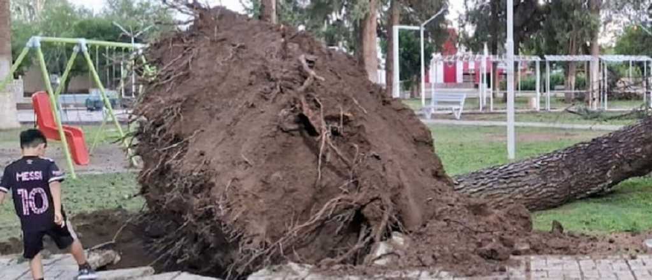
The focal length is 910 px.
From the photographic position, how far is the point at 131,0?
7350 cm

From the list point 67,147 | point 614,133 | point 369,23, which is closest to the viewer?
point 614,133

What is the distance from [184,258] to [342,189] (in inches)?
59.1

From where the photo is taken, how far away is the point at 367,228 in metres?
7.05

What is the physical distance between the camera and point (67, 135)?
15508mm

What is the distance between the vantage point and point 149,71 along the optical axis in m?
8.42

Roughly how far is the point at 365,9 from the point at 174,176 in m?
30.2

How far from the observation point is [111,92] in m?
18.2

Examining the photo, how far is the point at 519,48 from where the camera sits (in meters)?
47.2

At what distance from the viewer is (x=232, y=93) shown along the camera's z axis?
25.3ft

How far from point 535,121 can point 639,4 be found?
9.24 m

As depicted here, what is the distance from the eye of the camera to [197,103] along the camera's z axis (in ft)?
25.6

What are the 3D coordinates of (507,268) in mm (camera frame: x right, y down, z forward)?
(1333, 944, 6680)

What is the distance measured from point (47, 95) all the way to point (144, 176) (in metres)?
8.57

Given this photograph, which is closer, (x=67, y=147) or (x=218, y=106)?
(x=218, y=106)

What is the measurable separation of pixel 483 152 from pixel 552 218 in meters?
7.43

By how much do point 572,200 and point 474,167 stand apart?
11.5 ft

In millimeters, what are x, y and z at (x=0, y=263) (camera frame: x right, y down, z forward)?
(-2770, 1048, 7719)

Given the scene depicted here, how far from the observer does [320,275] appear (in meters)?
6.55

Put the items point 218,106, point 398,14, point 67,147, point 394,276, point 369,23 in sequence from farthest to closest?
point 398,14, point 369,23, point 67,147, point 218,106, point 394,276

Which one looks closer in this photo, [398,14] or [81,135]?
[81,135]

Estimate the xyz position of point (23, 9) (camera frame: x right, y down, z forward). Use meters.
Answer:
(-26.48, -11.45, 79.38)
